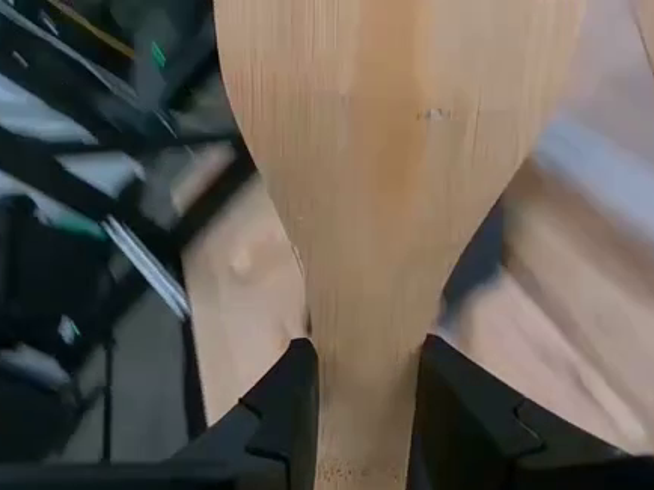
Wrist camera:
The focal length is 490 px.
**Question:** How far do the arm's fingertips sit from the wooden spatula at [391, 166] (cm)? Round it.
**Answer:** 4 cm from the fingertips.

